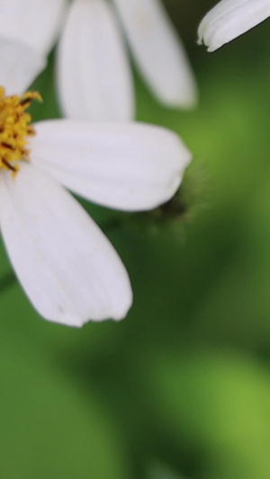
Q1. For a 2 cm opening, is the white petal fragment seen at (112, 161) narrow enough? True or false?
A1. true

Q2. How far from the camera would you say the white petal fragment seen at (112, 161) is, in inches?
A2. 4.2 in

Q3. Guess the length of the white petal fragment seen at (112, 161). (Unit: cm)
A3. 1.3 cm

